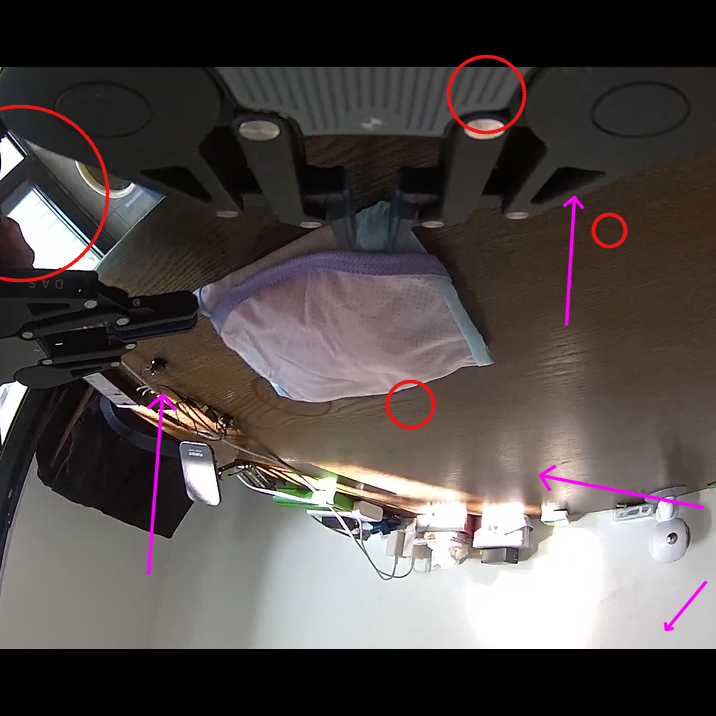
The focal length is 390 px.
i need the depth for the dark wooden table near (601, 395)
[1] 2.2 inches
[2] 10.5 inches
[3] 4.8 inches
2
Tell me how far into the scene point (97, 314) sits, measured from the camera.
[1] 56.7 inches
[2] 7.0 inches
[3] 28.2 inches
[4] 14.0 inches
2
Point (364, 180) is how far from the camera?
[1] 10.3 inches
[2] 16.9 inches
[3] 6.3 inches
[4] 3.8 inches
3
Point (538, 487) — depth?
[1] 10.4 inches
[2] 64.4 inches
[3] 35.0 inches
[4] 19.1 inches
4
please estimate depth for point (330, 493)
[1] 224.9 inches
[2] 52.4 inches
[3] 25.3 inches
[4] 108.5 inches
3
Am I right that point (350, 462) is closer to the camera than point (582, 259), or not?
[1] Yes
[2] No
2
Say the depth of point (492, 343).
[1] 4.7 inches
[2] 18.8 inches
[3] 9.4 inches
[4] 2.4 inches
3
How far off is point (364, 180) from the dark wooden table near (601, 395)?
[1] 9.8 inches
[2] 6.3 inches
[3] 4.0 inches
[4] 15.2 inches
1
